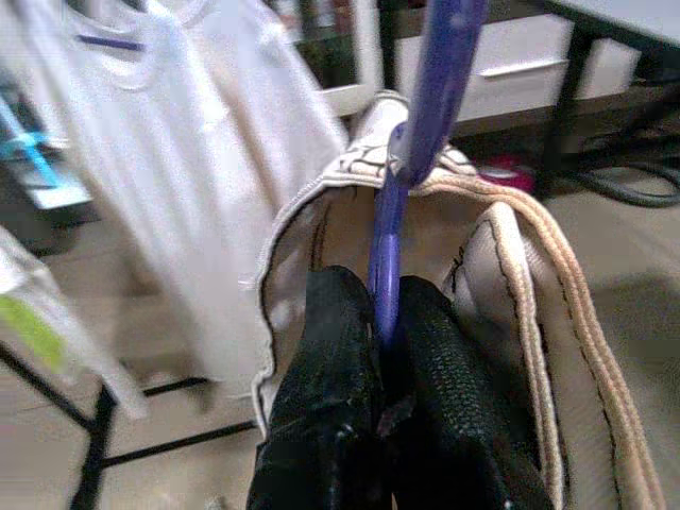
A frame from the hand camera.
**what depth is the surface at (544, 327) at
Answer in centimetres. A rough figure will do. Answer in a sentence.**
As far as I can tell, the surface at (544, 327) is 8cm from the camera.

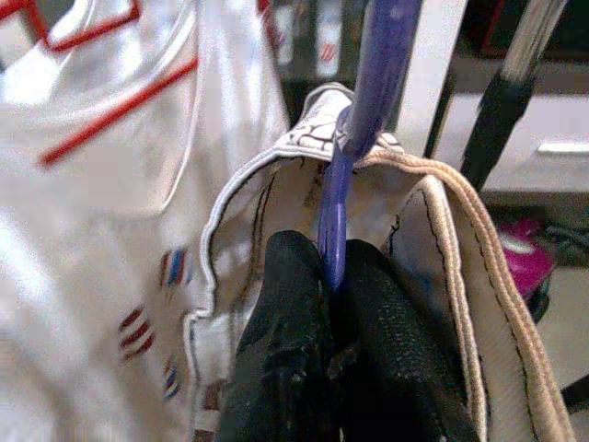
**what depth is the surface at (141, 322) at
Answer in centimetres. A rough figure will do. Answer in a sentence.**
As far as I can tell, the surface at (141, 322) is 32cm from the camera.

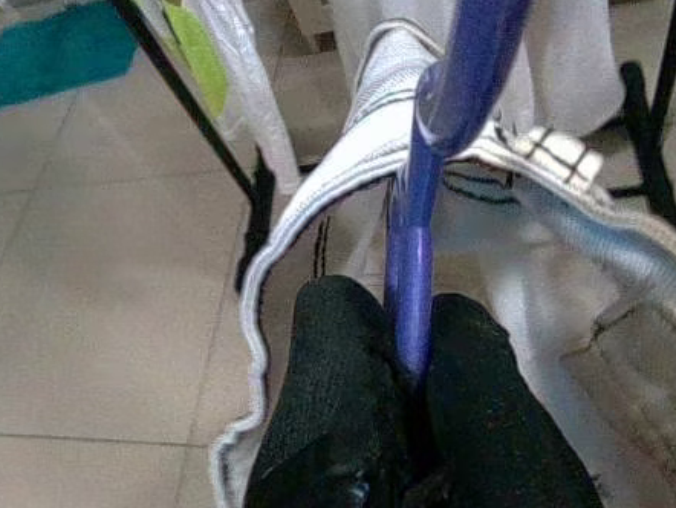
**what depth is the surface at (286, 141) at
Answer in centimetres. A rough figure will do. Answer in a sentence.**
As far as I can tell, the surface at (286, 141) is 74cm from the camera.

